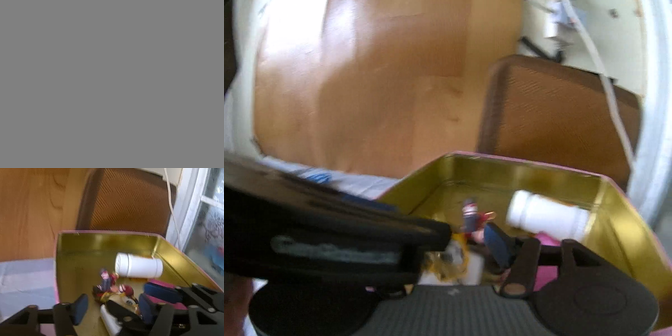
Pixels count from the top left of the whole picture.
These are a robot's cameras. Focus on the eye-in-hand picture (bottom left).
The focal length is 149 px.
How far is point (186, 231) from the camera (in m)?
0.543
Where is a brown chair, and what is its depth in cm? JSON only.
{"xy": [126, 198], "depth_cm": 37.8}
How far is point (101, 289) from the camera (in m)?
0.265
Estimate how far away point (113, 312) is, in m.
0.163
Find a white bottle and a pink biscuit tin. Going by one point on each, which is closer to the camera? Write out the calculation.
White bottle: pixel (139, 265), depth ≈ 31.7 cm
Pink biscuit tin: pixel (108, 238), depth ≈ 39.0 cm
Comparison: 31.7 < 39.0
Answer: white bottle
